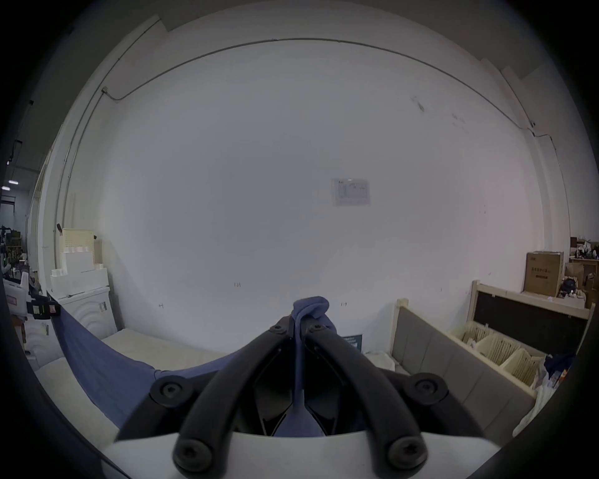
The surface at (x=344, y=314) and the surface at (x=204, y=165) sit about 127.5 centimeters from each other.
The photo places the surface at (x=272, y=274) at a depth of 96.5 centimeters.
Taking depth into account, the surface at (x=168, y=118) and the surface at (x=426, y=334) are 224.8 centimeters apart.
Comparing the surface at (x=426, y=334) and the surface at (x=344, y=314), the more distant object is the surface at (x=344, y=314).
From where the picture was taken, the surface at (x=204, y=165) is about 97.9 centimeters away.
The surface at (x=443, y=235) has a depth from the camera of 95.4 centimeters.
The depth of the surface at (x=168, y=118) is 99.1 centimeters.
